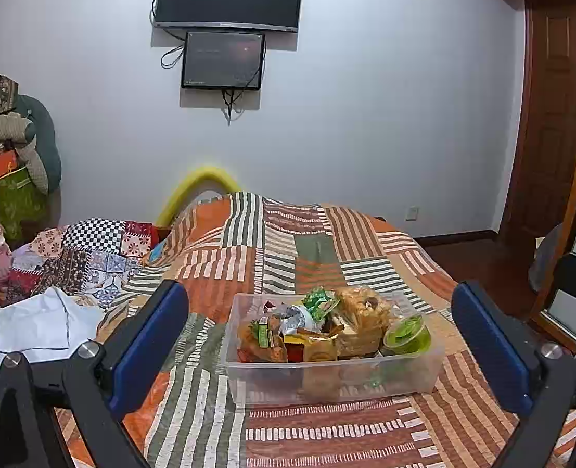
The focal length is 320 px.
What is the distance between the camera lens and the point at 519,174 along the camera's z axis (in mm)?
1866

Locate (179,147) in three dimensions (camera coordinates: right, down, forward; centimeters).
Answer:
(-56.5, -42.7, 154.0)

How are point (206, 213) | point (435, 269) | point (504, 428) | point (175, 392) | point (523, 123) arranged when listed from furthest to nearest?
point (523, 123)
point (206, 213)
point (435, 269)
point (175, 392)
point (504, 428)

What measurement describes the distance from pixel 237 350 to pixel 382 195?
66.64 inches

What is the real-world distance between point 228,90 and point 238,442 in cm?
152.3

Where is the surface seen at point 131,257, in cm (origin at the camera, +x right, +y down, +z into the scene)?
(-52.9, 9.4, 99.4)

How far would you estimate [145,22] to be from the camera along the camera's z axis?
123.2cm

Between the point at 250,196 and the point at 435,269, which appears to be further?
the point at 250,196

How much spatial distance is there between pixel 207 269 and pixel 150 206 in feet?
3.741

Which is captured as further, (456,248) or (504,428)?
(456,248)

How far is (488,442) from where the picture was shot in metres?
0.245

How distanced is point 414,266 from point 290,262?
0.991 ft

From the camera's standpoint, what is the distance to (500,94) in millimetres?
1760

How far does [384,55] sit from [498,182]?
136.0 cm

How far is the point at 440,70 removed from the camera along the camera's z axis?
5.304 feet

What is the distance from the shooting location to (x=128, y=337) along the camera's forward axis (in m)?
0.084

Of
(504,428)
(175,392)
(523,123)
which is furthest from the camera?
(523,123)

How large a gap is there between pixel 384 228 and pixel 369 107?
1.037 metres

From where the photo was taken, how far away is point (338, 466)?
0.842 ft

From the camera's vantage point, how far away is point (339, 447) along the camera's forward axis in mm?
282

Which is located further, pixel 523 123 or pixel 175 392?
pixel 523 123

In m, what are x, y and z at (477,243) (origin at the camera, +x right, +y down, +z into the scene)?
(1.446, 0.115, 2.152)

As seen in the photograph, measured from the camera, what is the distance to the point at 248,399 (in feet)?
1.103
